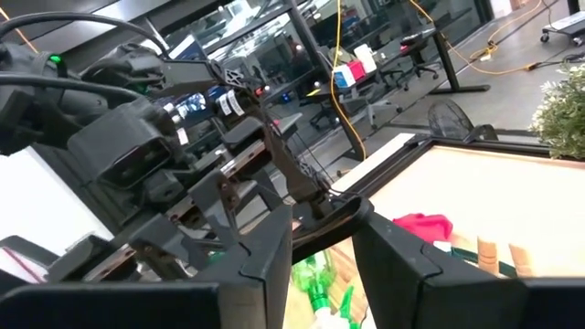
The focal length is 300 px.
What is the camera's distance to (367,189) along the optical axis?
0.80 meters

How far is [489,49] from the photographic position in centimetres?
374.5

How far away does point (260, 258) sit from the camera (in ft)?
0.22

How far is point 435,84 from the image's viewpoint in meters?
3.70

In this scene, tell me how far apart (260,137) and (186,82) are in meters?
0.19

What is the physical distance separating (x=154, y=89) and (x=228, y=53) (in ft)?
12.18

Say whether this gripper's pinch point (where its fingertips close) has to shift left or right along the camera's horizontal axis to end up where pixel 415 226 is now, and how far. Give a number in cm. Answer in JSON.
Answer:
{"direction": "right", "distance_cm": 19.2}

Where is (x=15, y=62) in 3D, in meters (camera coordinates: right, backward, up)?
(-0.202, -0.209, 0.073)

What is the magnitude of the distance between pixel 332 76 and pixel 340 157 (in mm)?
1077

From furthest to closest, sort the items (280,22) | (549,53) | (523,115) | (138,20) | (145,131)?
(280,22) → (138,20) → (549,53) → (523,115) → (145,131)

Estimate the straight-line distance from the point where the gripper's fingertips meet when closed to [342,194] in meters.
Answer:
0.72

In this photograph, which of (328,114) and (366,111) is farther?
(328,114)

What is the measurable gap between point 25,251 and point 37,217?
0.76 m

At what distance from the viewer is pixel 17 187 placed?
2.83m

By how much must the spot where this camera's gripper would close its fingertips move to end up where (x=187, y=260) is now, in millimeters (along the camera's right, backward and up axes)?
(-88, -98, -49)

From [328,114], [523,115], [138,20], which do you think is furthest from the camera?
[328,114]

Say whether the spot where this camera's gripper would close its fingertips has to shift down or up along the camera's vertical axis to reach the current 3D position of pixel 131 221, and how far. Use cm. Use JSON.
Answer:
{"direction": "down", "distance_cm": 2.4}

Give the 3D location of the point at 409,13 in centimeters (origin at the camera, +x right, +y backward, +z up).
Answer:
(149.5, -396.2, 204.2)

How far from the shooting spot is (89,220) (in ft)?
10.71

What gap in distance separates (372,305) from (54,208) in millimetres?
3897

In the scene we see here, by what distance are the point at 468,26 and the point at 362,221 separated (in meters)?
5.33

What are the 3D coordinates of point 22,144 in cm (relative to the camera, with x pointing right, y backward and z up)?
(-19.6, -20.8, 1.4)

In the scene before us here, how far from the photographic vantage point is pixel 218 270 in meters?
0.06

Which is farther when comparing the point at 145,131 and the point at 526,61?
the point at 526,61

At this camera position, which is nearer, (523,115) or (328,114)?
(523,115)

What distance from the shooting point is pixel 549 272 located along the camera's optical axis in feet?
1.30

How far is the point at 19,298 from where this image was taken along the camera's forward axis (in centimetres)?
3.4
